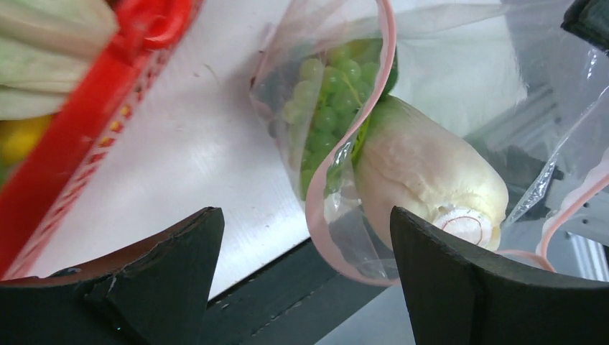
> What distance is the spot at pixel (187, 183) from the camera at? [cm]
34.6 centimeters.
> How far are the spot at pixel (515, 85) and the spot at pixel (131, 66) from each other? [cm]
62.0 centimeters.
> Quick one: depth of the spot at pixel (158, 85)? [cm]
33.1 centimeters.
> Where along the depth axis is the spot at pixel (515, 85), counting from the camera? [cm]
54.1 centimeters.
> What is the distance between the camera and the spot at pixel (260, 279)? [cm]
38.8 centimeters.
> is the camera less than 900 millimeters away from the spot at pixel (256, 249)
Yes.
